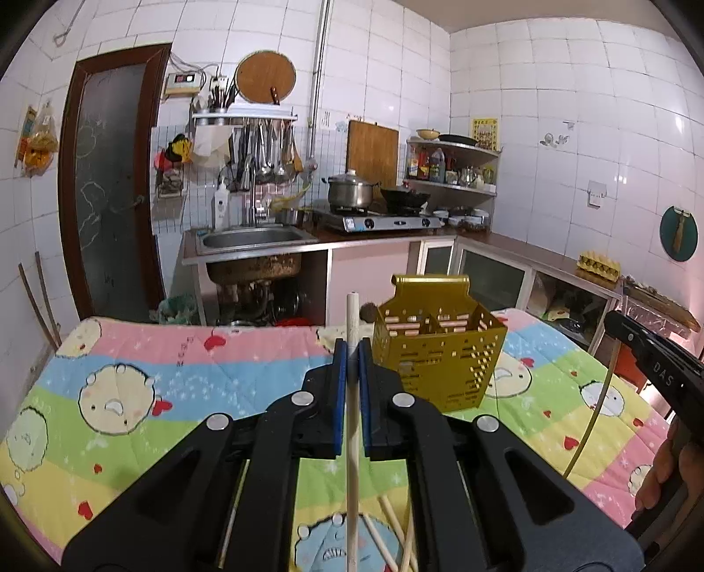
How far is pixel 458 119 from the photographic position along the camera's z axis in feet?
6.456

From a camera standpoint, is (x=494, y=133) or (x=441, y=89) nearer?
(x=494, y=133)

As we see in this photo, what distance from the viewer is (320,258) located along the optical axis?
1.218 metres

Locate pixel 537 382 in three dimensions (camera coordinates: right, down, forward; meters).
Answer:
(0.300, 0.165, 0.342)

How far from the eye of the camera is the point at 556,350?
1.342 ft

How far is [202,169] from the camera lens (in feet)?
3.982

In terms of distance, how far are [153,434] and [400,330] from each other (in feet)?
1.133

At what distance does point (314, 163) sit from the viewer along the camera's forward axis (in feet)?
4.850

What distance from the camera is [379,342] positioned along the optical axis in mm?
305

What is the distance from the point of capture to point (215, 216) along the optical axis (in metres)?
1.293

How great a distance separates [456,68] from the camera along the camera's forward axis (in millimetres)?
1802

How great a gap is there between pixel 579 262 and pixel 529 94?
1.309m

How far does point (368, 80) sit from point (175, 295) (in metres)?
1.887

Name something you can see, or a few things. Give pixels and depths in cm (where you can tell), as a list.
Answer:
- gold perforated utensil holder (436,348): 27.4 cm
- pale wooden chopstick (352,317): 12.9 cm
- wok (404,198): 151.3 cm
- colourful cartoon blanket (176,374): 32.2 cm
- sink (251,240)

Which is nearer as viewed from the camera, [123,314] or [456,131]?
[123,314]

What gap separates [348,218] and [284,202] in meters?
0.473

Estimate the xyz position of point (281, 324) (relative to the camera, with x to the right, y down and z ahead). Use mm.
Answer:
(-370, 230, 1388)

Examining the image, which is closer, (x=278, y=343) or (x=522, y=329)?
(x=278, y=343)
